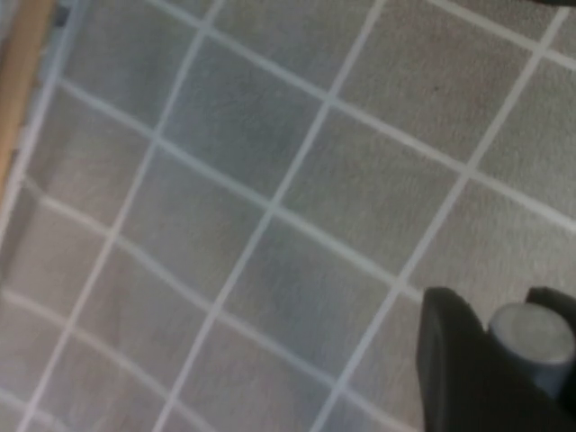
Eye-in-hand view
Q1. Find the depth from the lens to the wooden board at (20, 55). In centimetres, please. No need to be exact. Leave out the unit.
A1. 19

